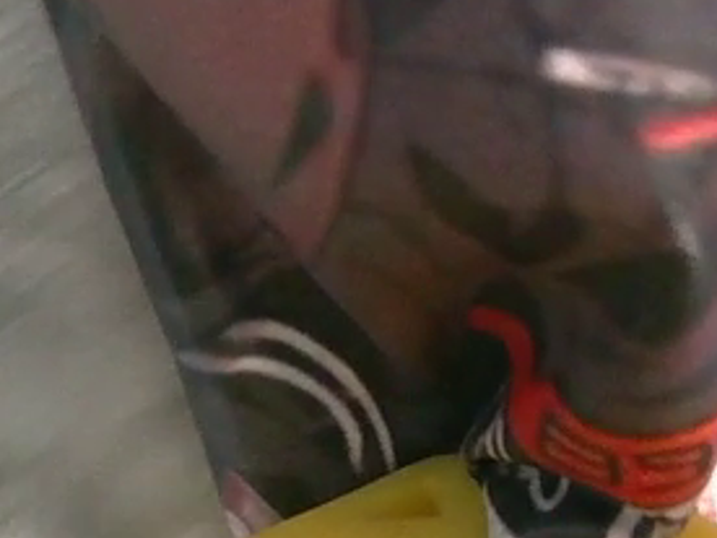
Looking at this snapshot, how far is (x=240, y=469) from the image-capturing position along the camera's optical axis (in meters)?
0.09

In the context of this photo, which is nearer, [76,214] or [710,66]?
[710,66]

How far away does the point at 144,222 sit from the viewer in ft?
0.25

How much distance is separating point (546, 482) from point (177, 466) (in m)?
0.03

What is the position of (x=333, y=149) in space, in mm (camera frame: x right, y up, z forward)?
(-1, 8, 65)

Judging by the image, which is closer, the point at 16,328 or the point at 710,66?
the point at 710,66

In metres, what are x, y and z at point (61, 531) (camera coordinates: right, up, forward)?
(-0.024, -0.021, 0.089)

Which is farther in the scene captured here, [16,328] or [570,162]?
[16,328]

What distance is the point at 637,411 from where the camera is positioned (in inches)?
2.65

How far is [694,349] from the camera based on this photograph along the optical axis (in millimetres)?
64

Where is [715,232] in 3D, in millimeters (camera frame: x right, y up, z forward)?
(22, 2, 61)

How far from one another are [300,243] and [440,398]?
0.056 feet

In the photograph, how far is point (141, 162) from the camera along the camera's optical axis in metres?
0.07

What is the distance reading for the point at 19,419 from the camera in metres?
0.08

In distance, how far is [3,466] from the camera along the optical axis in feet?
0.28

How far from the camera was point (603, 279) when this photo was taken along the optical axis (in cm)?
6.4

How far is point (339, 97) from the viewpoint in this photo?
0.205 ft

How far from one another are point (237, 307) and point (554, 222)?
0.03 meters

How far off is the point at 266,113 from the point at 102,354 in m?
0.03

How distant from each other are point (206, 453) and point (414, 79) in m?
0.04

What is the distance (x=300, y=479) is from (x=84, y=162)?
3.0cm
